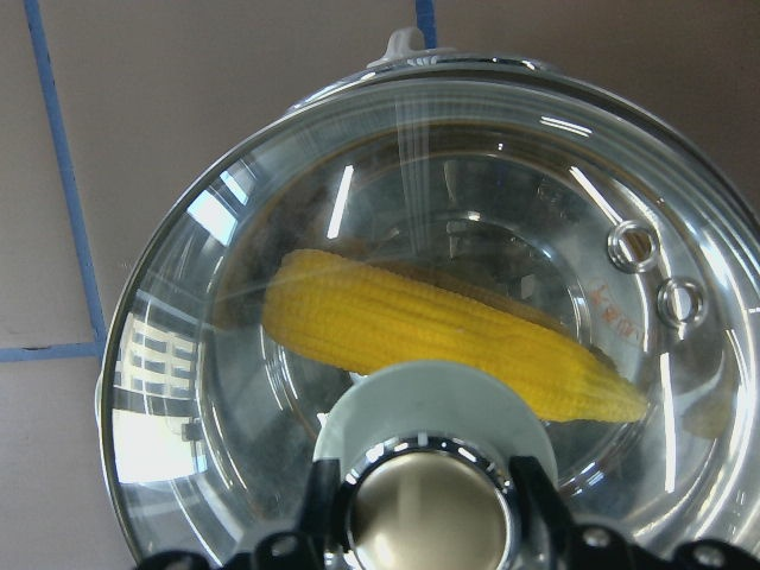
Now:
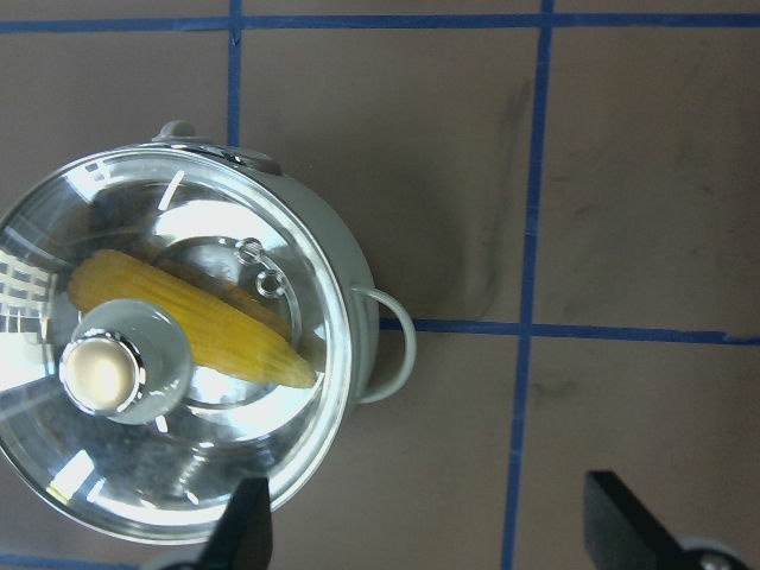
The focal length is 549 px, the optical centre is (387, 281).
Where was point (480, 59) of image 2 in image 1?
out of view
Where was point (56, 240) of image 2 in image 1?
[232, 252]
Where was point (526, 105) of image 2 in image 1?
out of view
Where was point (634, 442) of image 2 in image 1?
out of view
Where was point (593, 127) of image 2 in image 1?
out of view
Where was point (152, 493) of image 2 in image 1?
out of view
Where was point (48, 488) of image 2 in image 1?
out of view
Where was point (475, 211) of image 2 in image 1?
out of view
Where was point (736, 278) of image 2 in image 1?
out of view
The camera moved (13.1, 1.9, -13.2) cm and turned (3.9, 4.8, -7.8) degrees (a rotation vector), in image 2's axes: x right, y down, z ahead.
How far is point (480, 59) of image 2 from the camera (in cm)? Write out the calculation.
In image 1: out of view, so can't triangulate
Estimated depth ≈ 42.2 cm
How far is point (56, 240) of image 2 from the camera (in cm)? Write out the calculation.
In image 1: (232, 252)
Lens distortion: small
Corrected for the turn = (232, 252) rotated by (-3.9, -4.8, 7.8) degrees = (185, 265)
Parallax in x = 185 - 56 = 129 px
Pixels from centre = 185 - 387 = -202 px
Depth = (focal length * move right - pixels from centre * move ahead) / parallax = (549 * 13.1 - (-202) * (-13.2)) / 129 = (7191.9 - 2666.4) / 129 = 4525.5 / 129 = 35.1 cm
